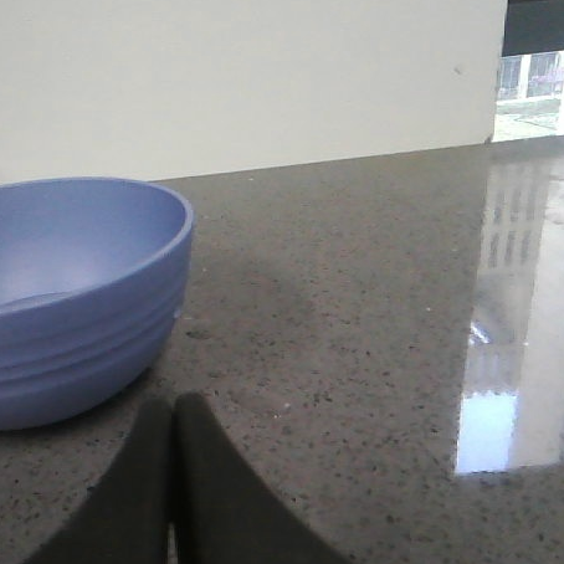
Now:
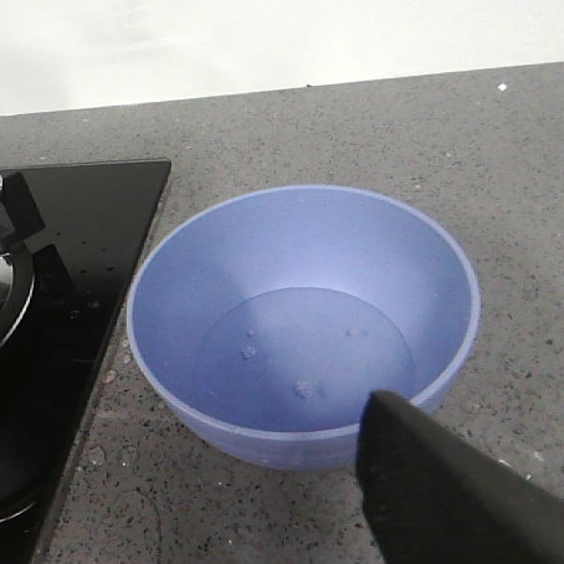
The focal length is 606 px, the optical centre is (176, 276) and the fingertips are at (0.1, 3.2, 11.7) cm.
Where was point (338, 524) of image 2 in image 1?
[67, 492]
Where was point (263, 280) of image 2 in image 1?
[5, 288]
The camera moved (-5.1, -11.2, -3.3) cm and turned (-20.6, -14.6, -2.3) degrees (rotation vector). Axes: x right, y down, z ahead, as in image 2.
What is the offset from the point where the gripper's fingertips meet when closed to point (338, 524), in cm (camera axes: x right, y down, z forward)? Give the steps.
In image 1: (67, 492)
Lens distortion: small
Corrected for the turn = (67, 492) rotated by (20.6, 14.6, 2.3) degrees = (222, 262)
Parallax in y = 262 − 524 = -262 px
Pixels from centre = 262 − 276 = -14 px
Depth = (focal length × move down − pixels from centre × move ahead) / parallax = (606 × (-11.2) − (-14) × (-3.3)) / (-262) = (-6787.2 − 46.2) / (-262) = -6833.4 / (-262) = 26.1 cm
Right of the camera = (x − centre x) × depth / focal length = (338 − 176) × 26.1 / 606 = 7.0 cm
Down from the camera = (y − centre y) × depth / focal length = (524 − 276) × 26.1 / 606 = 10.7 cm
From the fingertips = (right, down, depth) − fingertips = (7.0, 10.7, 26.1) − (0.1, 3.2, 11.7) = (6.9, 7.5, 14.4) cm
Between the fingers? no
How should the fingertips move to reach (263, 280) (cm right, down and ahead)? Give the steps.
In image 1: (5, 288)
Lens distortion: small
Corrected for the turn = (5, 288) rotated by (20.6, 14.6, 2.3) degrees = (164, 61)
Parallax in y = 61 − 280 = -219 px
Pixels from centre = 61 − 276 = -215 px
Depth = (focal length × move down − pixels from centre × move ahead) / parallax = (606 × (-11.2) − (-215) × (-3.3)) / (-219) = (-6787.2 − 709.5) / (-219) = -7496.7 / (-219) = 34.2 cm
Right of the camera = (x − centre x) × depth / focal length = (263 − 176) × 34.2 / 606 = 4.9 cm
Down from the camera = (y − centre y) × depth / focal length = (280 − 276) × 34.2 / 606 = 0.2 cm
From the fingertips = (right, down, depth) − fingertips = (4.9, 0.2, 34.2) − (0.1, 3.2, 11.7) = (4.8, -3.0, 22.5) cm
Between the fingers? no
